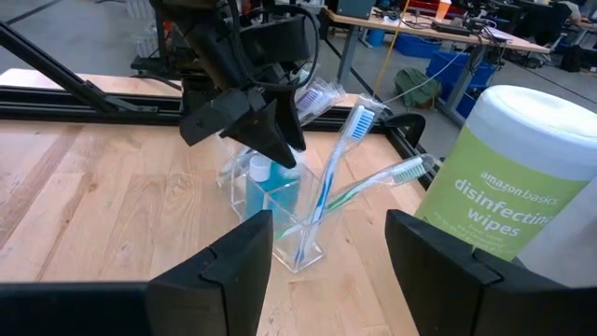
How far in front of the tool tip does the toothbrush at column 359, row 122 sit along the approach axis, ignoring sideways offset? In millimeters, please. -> approx. 153 millimeters
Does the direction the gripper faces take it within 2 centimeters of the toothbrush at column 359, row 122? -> no
